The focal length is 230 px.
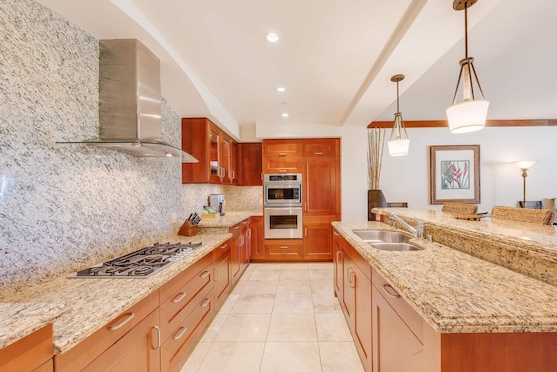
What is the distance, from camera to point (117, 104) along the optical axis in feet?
5.66

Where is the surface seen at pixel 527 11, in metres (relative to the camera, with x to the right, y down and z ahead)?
(1.77, -1.23, 1.56)

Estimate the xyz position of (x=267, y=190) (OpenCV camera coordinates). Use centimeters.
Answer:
(-17, 8, 408)

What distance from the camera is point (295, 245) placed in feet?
13.2

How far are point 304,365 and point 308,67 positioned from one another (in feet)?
8.33

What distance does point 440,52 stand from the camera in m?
1.78

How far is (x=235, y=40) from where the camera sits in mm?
1921

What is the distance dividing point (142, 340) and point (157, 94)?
65.3 inches

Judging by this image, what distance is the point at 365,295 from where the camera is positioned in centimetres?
149

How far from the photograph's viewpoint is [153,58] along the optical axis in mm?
1895

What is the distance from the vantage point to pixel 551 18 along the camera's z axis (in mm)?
1628

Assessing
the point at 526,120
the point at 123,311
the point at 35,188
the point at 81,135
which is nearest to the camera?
the point at 123,311

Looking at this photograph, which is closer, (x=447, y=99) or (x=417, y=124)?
(x=447, y=99)

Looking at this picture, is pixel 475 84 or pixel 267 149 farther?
pixel 267 149

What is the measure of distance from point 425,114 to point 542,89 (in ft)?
4.63

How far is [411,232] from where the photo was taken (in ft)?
6.12

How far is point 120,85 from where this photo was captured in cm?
174

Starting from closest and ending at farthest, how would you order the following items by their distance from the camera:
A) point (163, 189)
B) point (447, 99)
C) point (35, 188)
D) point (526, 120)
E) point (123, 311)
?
point (123, 311), point (35, 188), point (163, 189), point (447, 99), point (526, 120)

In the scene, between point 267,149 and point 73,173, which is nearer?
point 73,173

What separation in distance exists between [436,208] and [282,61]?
406 cm

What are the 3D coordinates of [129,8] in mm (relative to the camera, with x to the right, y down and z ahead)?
(-915, -1101, 1551)

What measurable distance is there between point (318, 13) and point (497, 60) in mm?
2019

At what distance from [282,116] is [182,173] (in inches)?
69.4
